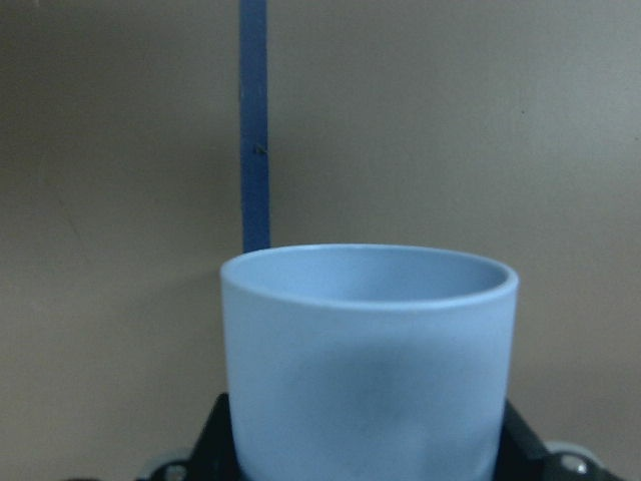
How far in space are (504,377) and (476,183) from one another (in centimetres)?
8.2

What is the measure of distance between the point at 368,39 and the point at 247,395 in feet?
0.45

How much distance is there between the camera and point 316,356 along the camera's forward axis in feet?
0.34

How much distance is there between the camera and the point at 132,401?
16.5cm

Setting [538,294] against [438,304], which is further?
[538,294]

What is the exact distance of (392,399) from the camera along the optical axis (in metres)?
0.10

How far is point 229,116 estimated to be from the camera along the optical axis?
170 mm

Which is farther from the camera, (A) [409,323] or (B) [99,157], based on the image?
(B) [99,157]

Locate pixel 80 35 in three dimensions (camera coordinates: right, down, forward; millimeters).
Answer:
(-85, -72, 162)

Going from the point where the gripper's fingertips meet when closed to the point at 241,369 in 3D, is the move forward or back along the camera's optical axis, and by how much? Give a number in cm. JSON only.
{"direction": "back", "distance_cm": 3.9}

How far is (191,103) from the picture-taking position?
0.17m

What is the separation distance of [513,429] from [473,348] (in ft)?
0.10

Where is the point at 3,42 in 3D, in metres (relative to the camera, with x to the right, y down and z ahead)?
(-0.109, -0.069, 0.159)

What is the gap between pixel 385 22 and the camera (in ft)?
0.59

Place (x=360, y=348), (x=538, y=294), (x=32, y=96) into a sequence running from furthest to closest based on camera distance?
(x=538, y=294) > (x=32, y=96) > (x=360, y=348)

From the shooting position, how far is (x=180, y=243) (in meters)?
0.17

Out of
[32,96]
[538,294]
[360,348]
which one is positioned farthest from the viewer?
[538,294]

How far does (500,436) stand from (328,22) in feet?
0.50

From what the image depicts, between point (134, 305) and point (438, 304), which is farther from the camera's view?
point (134, 305)

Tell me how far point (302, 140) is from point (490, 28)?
89 mm

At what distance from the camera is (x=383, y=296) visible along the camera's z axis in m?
0.17

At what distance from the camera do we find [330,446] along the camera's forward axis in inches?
4.12

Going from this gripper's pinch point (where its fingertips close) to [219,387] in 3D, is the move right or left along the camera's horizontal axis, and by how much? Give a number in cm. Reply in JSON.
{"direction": "left", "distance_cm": 4.9}

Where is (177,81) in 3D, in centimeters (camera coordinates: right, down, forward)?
(-5.2, -5.8, 16.7)

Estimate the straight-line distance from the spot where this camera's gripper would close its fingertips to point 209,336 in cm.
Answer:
5.9

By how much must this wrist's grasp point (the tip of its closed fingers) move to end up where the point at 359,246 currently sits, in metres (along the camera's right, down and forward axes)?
(0.001, -0.056, 0.007)
